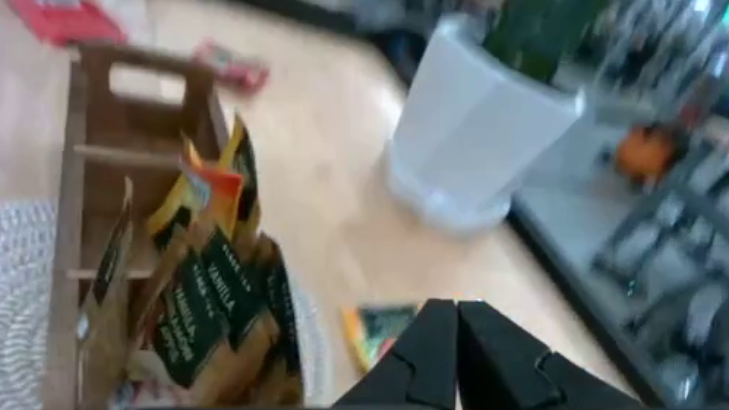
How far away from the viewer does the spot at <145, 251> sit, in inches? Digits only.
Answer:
10.1
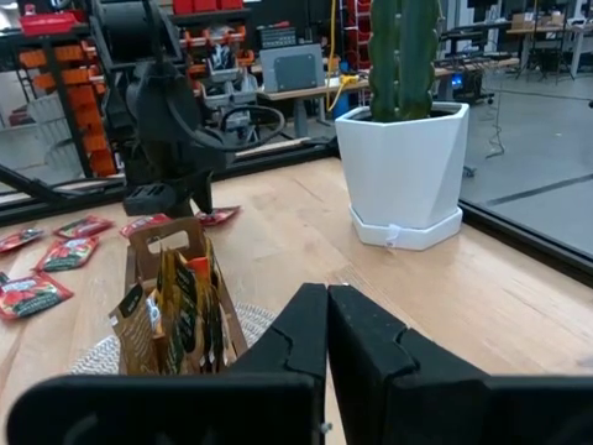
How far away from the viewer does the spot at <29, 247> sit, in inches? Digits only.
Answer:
21.4
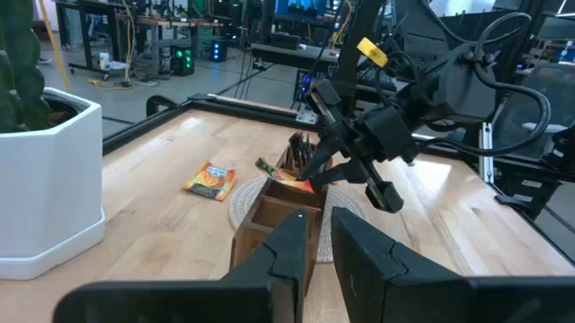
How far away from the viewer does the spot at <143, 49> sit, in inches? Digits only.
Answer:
142.0
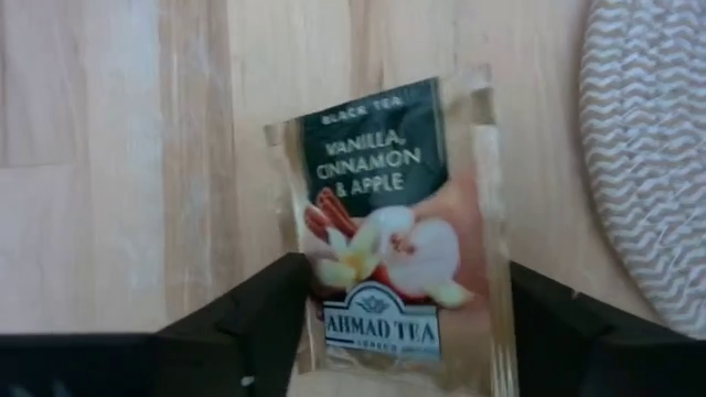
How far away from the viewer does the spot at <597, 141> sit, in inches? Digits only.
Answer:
3.4
